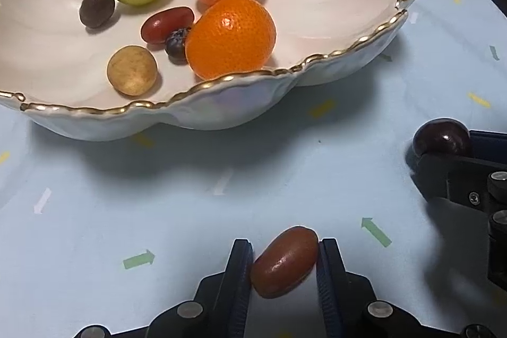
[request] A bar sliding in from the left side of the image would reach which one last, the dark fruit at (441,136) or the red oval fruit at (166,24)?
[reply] the dark fruit
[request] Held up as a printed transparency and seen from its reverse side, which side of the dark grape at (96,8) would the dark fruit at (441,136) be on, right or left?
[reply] left
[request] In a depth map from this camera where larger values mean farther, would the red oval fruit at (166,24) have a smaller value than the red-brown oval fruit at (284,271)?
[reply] no
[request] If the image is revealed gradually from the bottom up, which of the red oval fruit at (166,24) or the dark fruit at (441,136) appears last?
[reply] the red oval fruit
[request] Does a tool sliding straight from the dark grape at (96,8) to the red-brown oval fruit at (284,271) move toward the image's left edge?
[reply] no
